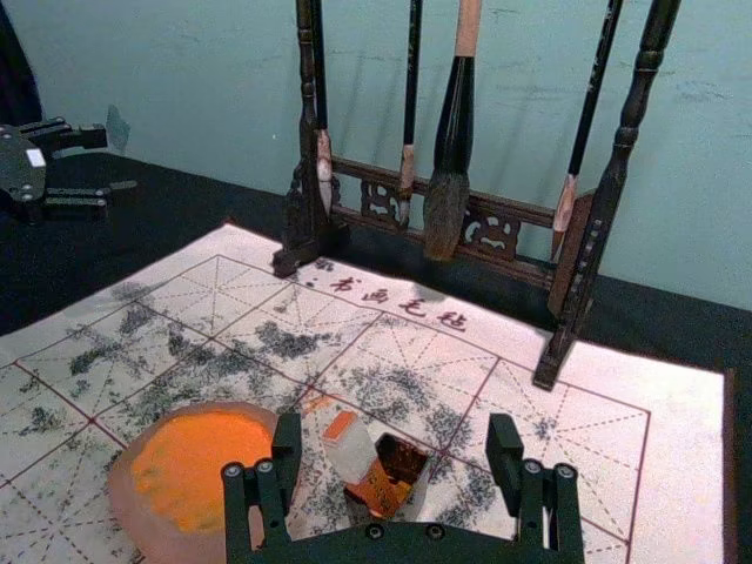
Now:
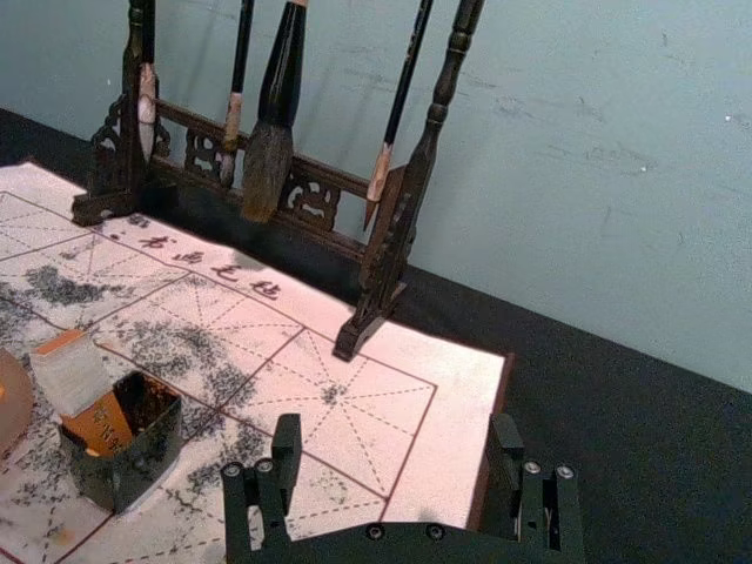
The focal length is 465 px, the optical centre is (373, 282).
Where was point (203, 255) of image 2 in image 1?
[388, 292]
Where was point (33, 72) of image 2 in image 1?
[213, 140]
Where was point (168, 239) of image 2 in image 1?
[353, 279]
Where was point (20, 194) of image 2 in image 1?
[229, 255]
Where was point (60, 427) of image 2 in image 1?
[342, 486]
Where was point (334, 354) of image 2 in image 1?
[534, 384]
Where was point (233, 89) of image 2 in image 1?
[405, 142]
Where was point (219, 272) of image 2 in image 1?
[406, 308]
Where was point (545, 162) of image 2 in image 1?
[747, 145]
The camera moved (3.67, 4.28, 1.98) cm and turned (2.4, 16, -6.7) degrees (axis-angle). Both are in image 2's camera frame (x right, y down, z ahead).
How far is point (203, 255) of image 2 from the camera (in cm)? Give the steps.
Match in image 1: (388, 292)
Lens distortion: small
Corrected for the turn = (388, 292) rotated by (-2.4, -16, 6.7) degrees = (253, 306)
Disparity in y = 306 - 255 = 51 px
Pixels from centre = 306 - 282 = 24 px
Depth = (focal length * move down - pixels from centre * move ahead) / disparity = (465 * 4.28 - 24 * 1.98) / 51 = (1990.2 - 47.52) / 51 = 1942.68 / 51 = 38.1 cm
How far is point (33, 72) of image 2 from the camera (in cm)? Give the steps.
Match in image 1: (213, 140)
Lens distortion: small
Corrected for the turn = (213, 140) rotated by (-2.4, -16, 6.7) degrees = (72, 114)
Disparity in y = 114 - 72 = 42 px
Pixels from centre = 114 - 282 = -168 px
Depth = (focal length * move down - pixels from centre * move ahead) / disparity = (465 * 4.28 - (-168) * 1.98) / 42 = (1990.2 - (-332.64)) / 42 = 2322.84 / 42 = 55.3 cm
